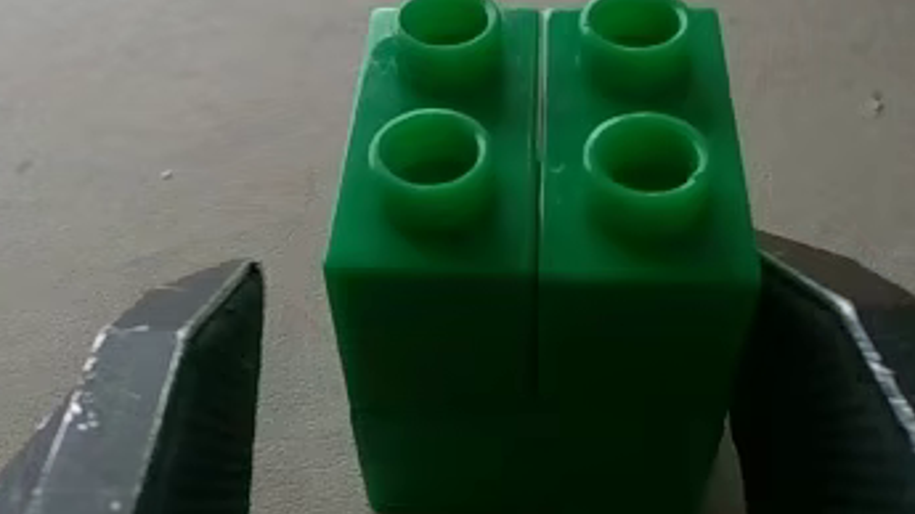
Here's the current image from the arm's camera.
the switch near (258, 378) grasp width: not visible
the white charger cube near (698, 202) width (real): not in view
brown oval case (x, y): not visible
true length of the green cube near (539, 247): 4.8 cm
